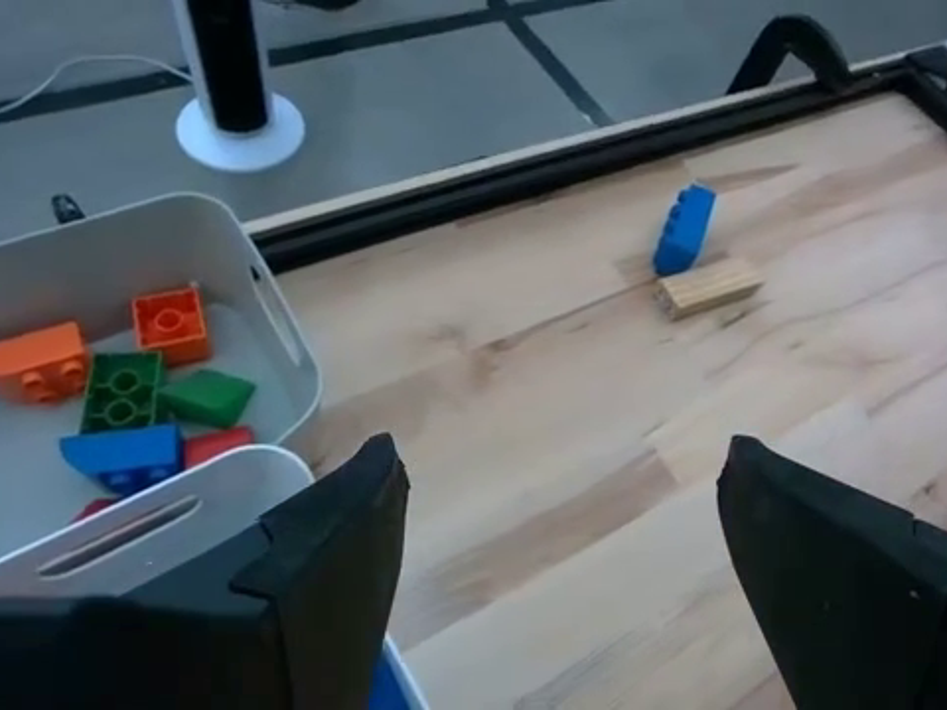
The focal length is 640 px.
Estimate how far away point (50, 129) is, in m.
1.49
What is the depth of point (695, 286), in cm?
42.2
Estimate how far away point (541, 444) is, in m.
0.36
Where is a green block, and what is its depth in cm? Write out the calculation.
Location: (208, 397)
Endpoints: (198, 422), (213, 371)
Span in pixels = sqrt((213 - 198)^2 + (422 - 371)^2) = 53 px
Actual span: about 2.7 cm
Depth = focal length * actual span / span in pixels = 640 * 2.7 / 53 = 32.6 cm
